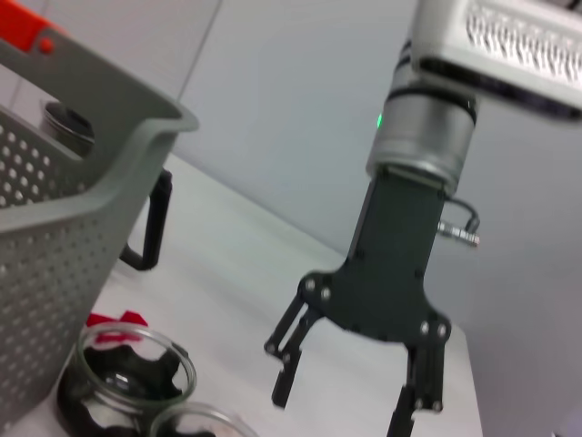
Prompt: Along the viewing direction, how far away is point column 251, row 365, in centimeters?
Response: 48.2 cm

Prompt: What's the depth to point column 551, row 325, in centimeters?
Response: 83.7 cm

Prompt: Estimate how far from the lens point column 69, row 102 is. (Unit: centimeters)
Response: 33.7 cm

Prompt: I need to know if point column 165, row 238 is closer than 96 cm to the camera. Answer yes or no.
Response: Yes

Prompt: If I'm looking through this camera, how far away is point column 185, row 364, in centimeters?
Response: 38.1 cm

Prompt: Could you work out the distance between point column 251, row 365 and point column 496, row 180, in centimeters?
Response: 51.1 cm

